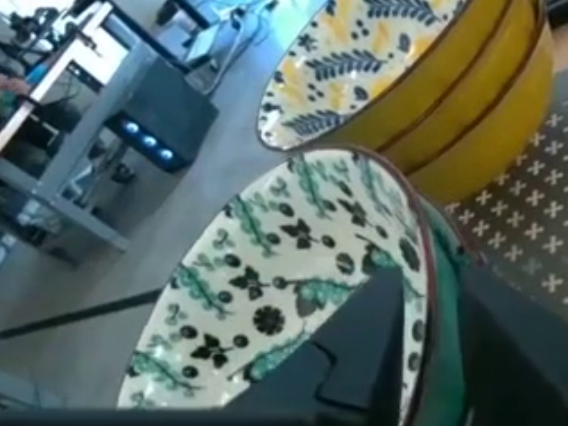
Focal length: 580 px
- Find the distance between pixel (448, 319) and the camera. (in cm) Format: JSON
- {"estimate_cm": 11.3}
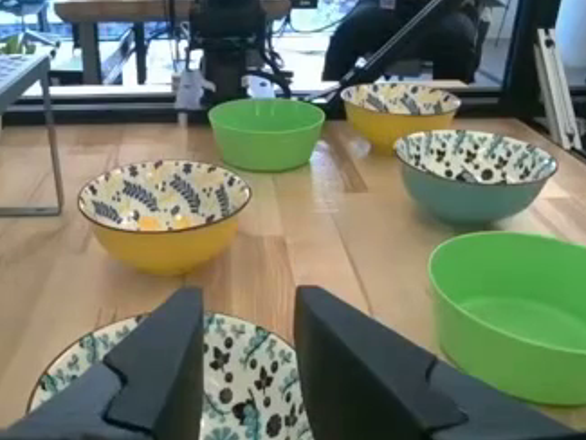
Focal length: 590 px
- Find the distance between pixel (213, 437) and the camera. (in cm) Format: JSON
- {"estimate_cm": 26.7}
